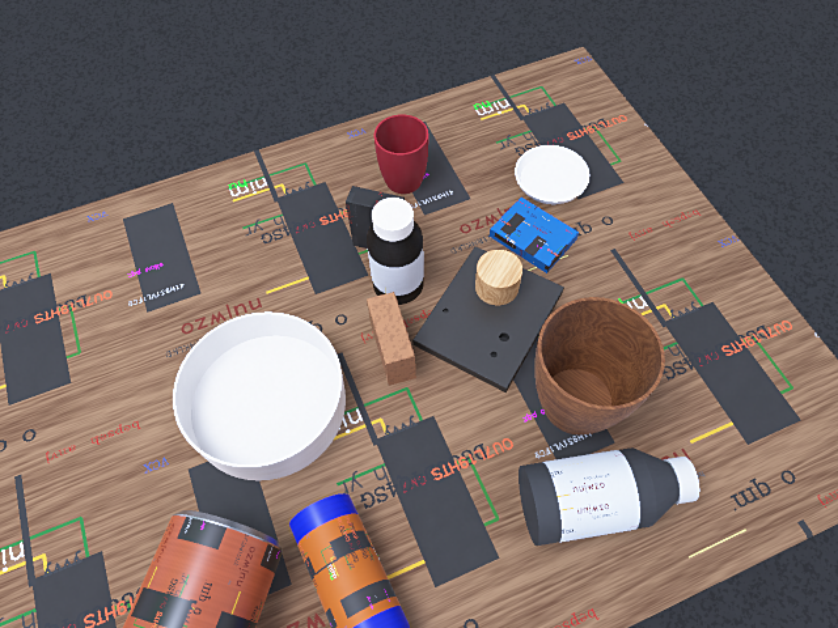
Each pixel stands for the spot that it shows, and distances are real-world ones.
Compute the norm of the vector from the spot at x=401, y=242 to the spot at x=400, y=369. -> 9.5 cm
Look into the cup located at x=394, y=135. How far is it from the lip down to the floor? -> 5.7 cm
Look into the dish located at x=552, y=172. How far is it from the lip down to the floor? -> 0.9 cm
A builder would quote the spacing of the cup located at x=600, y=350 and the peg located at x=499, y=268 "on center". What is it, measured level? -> 11.4 cm
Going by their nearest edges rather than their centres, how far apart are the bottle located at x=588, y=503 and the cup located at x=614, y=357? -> 1.5 cm
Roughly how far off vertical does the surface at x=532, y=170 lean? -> 89 deg
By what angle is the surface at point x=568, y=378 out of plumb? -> 90 deg
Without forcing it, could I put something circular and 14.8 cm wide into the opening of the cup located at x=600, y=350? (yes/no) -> No
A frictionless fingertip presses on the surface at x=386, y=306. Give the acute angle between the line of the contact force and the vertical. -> 0 deg
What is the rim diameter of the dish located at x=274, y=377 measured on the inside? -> 11.8 cm
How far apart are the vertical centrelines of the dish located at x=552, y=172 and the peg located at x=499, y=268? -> 13.2 cm
